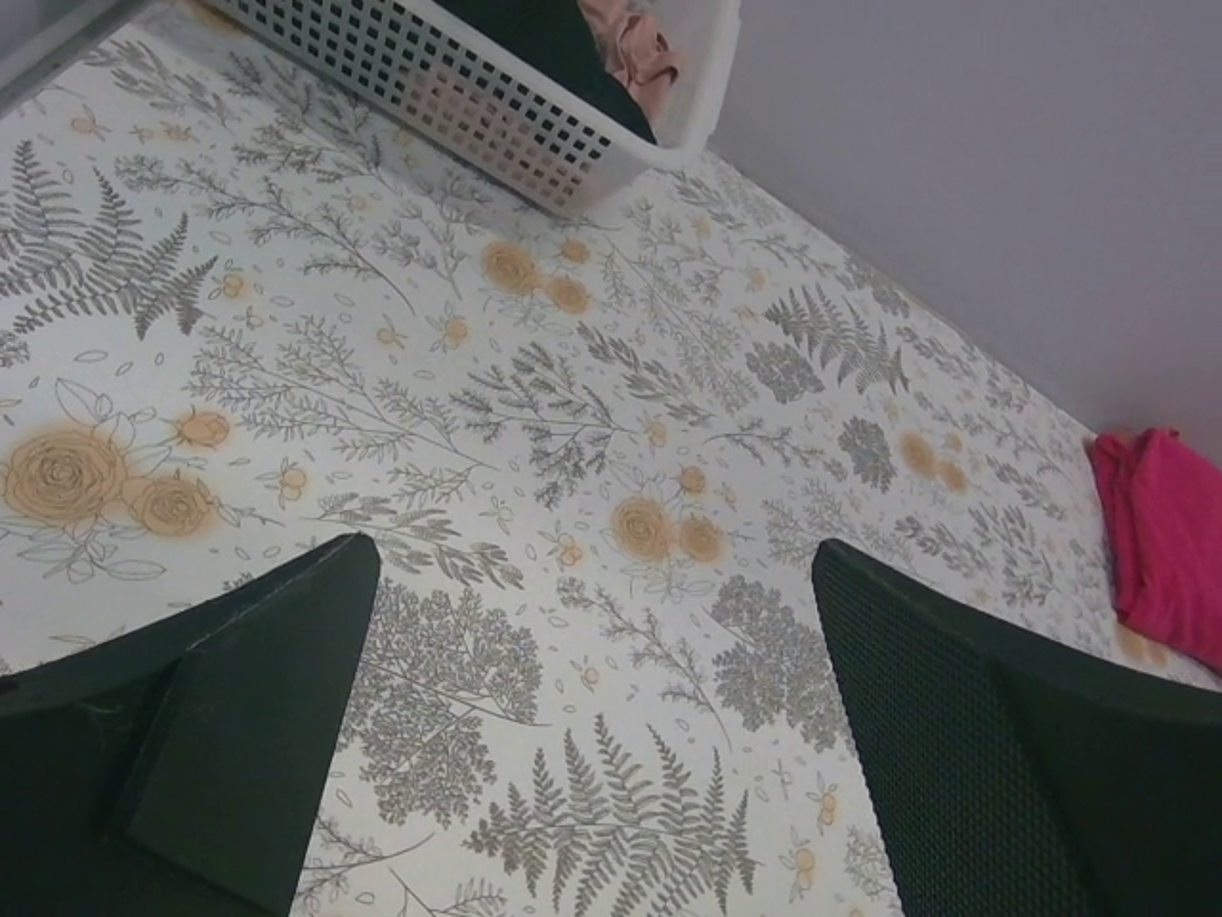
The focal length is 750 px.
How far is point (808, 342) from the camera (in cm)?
59.0
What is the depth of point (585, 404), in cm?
45.3
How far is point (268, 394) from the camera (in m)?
0.359
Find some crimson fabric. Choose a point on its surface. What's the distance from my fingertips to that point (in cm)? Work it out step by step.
Where the fingertips would meet: at (589, 556), depth ≈ 14.9 cm
Crimson fabric: at (1159, 491), depth ≈ 69.0 cm
Ahead = object depth - fingertip depth = 69.0 - 14.9 = 54.1 cm
Right of the fingertips ≈ 52.7 cm
Down from the fingertips ≈ 0.7 cm
Straight-line distance = √(ahead² + right² + down²) = √(54.1² + 52.7² + 0.7²) = 75.5 cm
